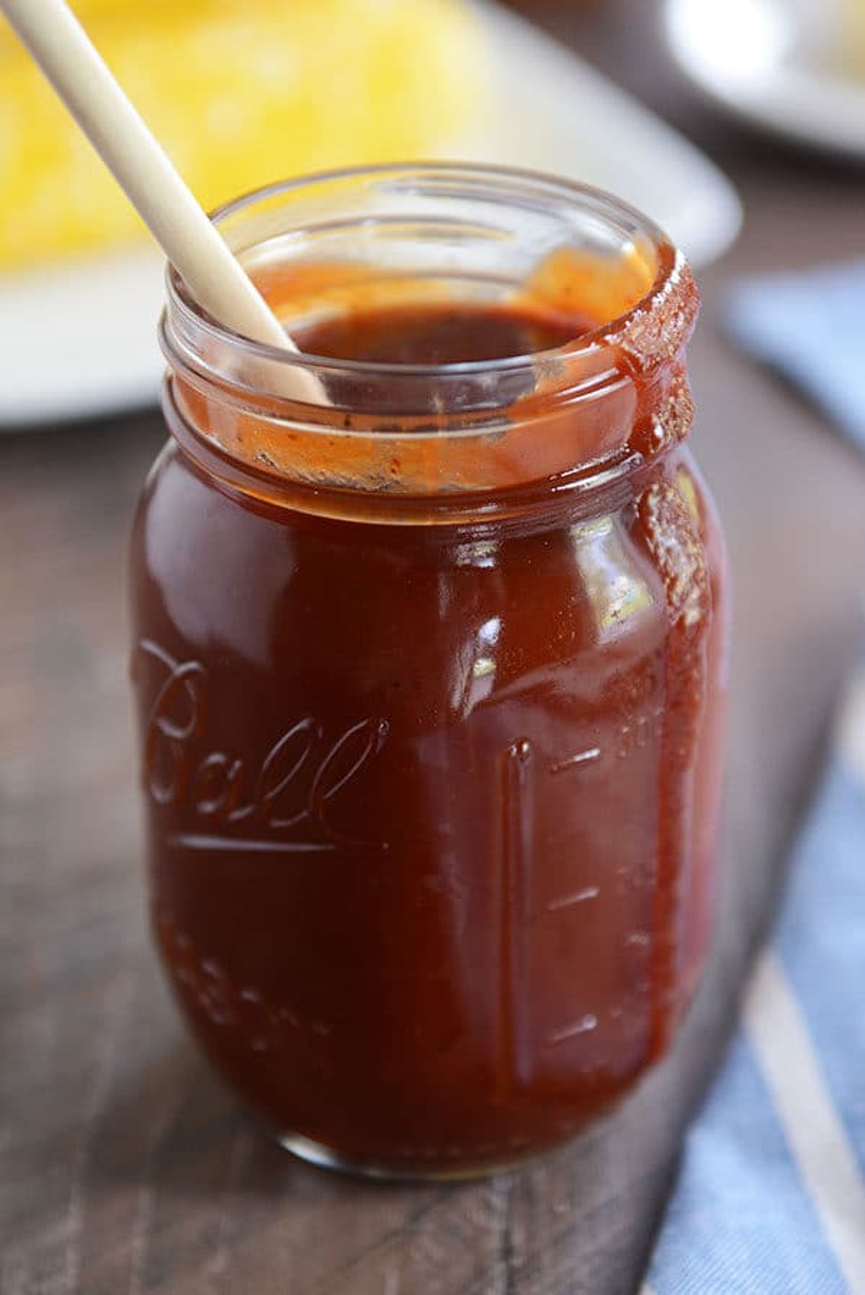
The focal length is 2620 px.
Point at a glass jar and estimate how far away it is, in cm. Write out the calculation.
Pixel: (434, 677)
Opposite edges: (427, 1174), (441, 166)
Size in the image = sqrt((441 - 427)^2 + (1174 - 166)^2) = 1008 px
Actual size ≈ 13.7 cm
Depth = focal length * actual size / size in the image = 2620 * 13.7 / 1008 = 35.6 cm
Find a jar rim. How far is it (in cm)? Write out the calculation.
Pixel: (447, 369)
Opposite edges: (170, 291), (681, 257)
Size in the image = sqrt((681 - 170)^2 + (291 - 257)^2) = 512 px
Actual size ≈ 6.8 cm
Depth = focal length * actual size / size in the image = 2620 * 6.8 / 512 = 34.8 cm
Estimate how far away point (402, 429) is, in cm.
32.8
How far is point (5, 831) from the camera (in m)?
0.45
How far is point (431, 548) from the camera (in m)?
0.34
